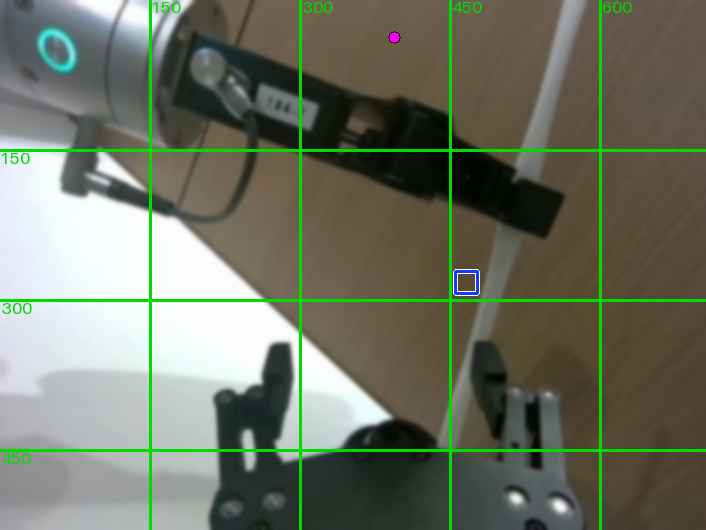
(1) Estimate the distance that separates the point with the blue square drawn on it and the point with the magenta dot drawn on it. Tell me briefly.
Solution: Estimated: 25.8cm.
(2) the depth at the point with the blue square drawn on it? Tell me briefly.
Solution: The camera is 41.5cm from the point with the blue square drawn on it.
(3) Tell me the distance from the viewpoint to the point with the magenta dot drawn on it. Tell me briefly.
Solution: I'd estimate 43.6cm.
